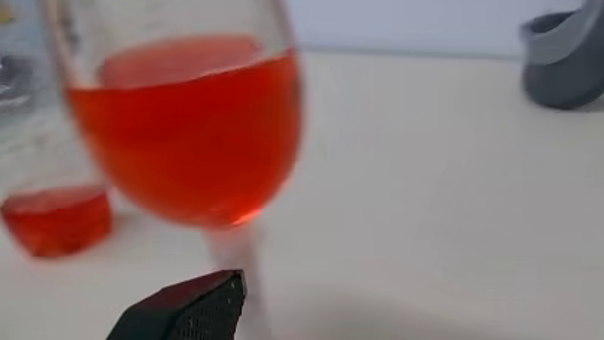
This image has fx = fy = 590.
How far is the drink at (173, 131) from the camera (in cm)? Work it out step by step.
Actual size: about 6.2 cm
Opposite edges: (84, 131), (299, 131)
Apparent size = 299 - 84 = 215 px
Distance = focal length * actual size / apparent size = 590 * 6.2 / 215 = 17.0 cm
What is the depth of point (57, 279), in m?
0.36
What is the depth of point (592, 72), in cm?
47.7
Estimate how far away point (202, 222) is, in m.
0.18
